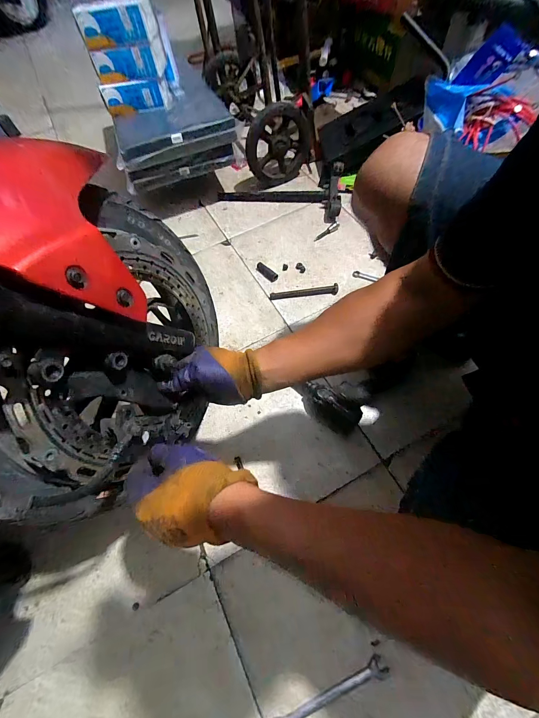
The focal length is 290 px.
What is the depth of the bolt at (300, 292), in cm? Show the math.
Endpoints: (269, 299), (338, 288)
Physical span: about 19.8 cm
Span in the image = sqrt((338 - 269)^2 + (299 - 288)^2) = 70 px
Distance from the camera = focal length * physical span / span in the image = 290 * 19.8 / 70 = 82.0 cm
